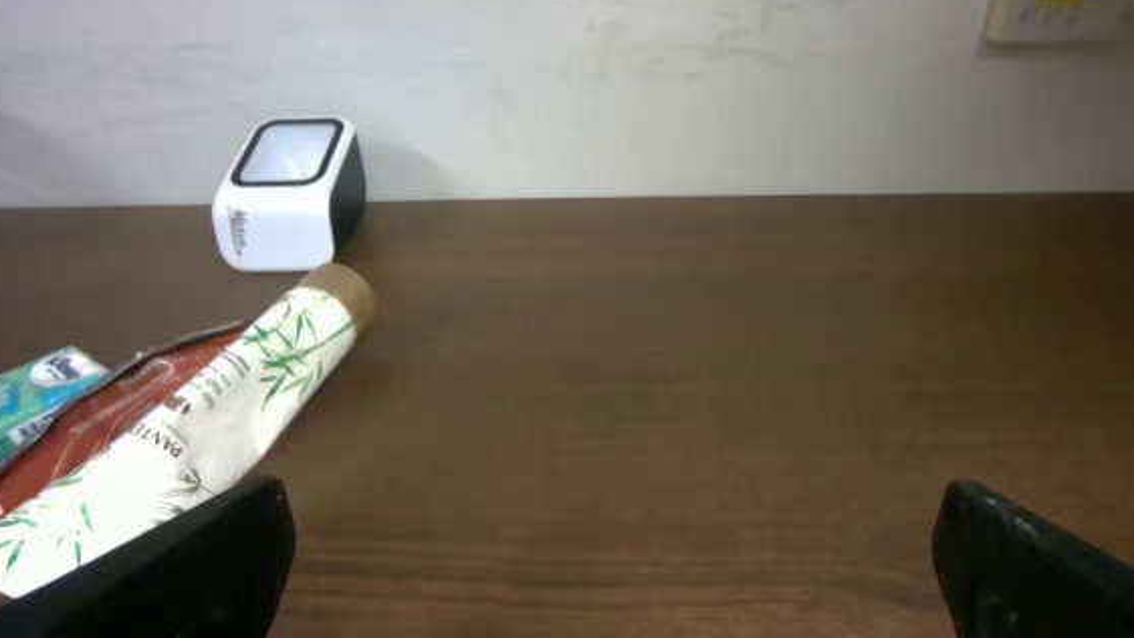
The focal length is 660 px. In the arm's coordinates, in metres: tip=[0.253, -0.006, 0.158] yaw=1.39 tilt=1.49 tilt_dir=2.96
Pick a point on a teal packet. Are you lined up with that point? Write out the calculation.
Teal packet: at (17, 398)
Where the gripper would land if lowered straight down: below the picture
Gap right in the picture: about -0.313 m
Gap up in the picture: about 0.195 m
Picture right, in the arm's axes = (cos(yaw), sin(yaw)) = (cos(1.39), sin(1.39)) = (0.180, 0.984)
Picture up, in the arm's axes = (-sin(yaw), cos(yaw)) = (-0.984, 0.180)
Move = gap right * picture right + gap up * picture up = -0.313 * (0.180, 0.984) + 0.195 * (-0.984, 0.180) = (-0.248, -0.273) m
Target = tip + move = (0.253, -0.006) + (-0.248, -0.273) = (0.005, -0.279) m
Distance to move = sqrt((-0.248)^2 + (-0.273)^2) = 0.369 m
Lined up (within 0.02 m)? 0.369 >= 0.02, so no
